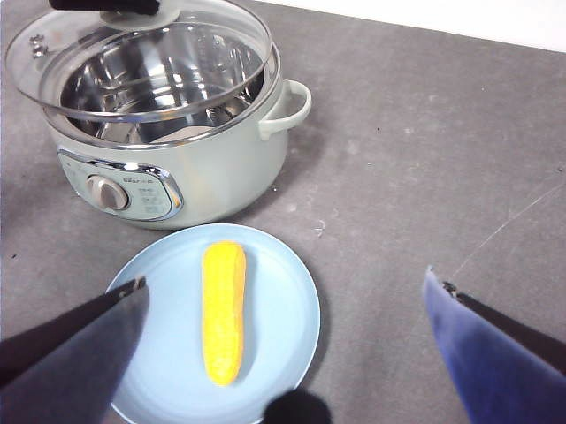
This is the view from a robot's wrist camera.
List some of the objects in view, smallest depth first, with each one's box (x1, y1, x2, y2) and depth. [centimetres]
1. light blue plate: [108, 223, 320, 424], 33.6 cm
2. white electric cooking pot: [7, 0, 311, 229], 36.5 cm
3. yellow corn cob: [202, 241, 246, 386], 36.7 cm
4. glass pot lid: [6, 0, 272, 122], 47.5 cm

